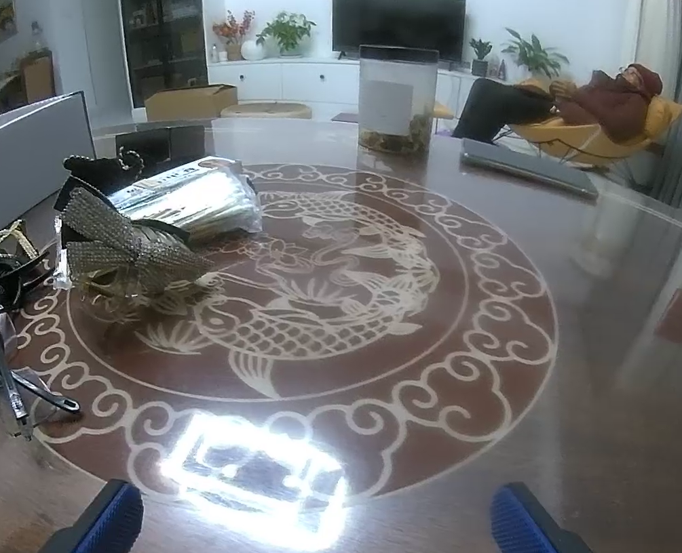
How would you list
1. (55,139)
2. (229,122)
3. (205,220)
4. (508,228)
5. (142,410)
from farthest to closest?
(229,122), (55,139), (508,228), (205,220), (142,410)

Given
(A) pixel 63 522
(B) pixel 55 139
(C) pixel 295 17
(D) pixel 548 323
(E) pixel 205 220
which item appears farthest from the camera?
(C) pixel 295 17

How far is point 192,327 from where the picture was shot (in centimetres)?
20.7

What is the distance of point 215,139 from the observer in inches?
19.99

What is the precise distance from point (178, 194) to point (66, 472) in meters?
0.205

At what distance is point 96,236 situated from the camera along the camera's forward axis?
0.183 meters

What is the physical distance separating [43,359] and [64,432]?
0.059 m

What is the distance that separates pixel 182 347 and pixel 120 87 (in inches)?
175.61

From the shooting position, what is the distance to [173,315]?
21.5 centimetres

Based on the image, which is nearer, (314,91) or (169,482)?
(169,482)

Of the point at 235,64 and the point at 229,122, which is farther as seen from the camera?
the point at 235,64

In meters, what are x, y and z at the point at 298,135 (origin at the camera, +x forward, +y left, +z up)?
(0.511, 0.051, 0.182)

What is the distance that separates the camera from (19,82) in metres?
2.940

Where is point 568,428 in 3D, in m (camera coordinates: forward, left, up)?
(0.162, -0.106, -0.064)

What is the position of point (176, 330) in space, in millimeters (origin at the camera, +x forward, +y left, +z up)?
(205, 86, -26)

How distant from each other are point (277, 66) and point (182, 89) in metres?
0.780

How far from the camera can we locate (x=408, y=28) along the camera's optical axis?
8.467 feet

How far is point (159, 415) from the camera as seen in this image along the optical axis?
0.524 ft

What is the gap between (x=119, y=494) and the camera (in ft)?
0.279

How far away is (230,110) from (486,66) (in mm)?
1817

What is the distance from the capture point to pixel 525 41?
235.8cm

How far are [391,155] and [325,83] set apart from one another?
272.5 cm

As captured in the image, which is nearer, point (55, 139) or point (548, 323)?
point (548, 323)
